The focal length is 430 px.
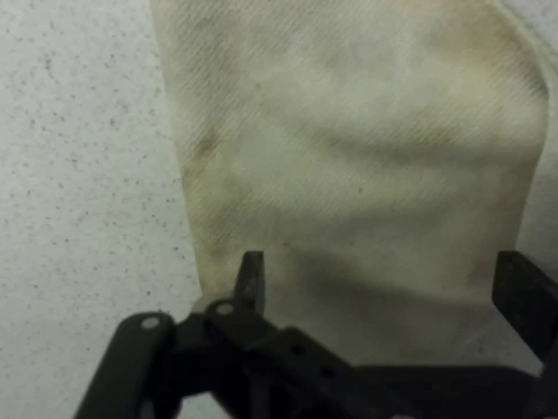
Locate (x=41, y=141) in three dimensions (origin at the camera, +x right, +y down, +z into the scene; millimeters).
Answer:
(-105, -30, 194)

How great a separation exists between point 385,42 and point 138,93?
0.333ft

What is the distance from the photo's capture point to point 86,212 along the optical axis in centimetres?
20.4

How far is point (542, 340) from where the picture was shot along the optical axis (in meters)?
0.127

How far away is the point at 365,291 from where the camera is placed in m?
0.195

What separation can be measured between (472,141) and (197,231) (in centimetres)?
12.0

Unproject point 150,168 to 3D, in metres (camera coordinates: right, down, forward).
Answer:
(-0.057, -0.018, 0.192)

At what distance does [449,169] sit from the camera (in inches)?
6.64

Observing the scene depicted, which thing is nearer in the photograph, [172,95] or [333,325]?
[172,95]

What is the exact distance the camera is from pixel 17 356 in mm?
243

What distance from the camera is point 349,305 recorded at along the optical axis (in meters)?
0.198

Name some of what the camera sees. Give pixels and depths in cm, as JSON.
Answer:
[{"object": "cloth", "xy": [362, 174], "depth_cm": 17.4}]

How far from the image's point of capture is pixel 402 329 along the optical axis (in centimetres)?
19.9

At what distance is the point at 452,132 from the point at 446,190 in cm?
2.5

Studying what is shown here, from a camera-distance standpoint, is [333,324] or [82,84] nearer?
[82,84]

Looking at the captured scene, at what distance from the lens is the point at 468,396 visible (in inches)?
3.35

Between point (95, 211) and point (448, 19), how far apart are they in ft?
0.558

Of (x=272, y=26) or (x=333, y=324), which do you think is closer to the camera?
(x=272, y=26)
